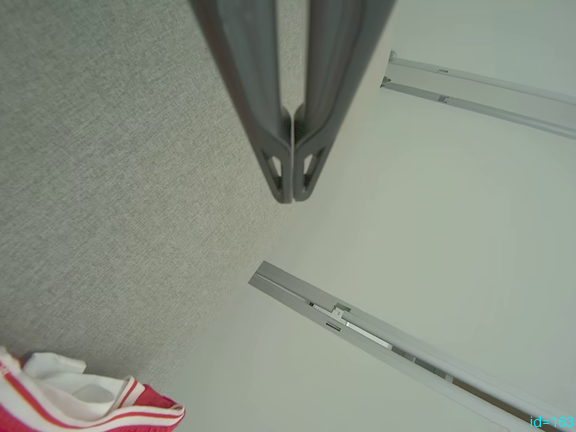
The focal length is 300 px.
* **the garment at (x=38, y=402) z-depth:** 15.7 cm
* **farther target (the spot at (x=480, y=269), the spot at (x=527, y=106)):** the spot at (x=527, y=106)
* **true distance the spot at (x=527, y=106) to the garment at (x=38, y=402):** 148.3 cm
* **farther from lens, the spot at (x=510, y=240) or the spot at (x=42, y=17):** the spot at (x=510, y=240)
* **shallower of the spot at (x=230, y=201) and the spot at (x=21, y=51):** the spot at (x=21, y=51)
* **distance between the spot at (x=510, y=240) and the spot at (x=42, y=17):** 99.2 cm
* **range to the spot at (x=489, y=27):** 95.6 cm
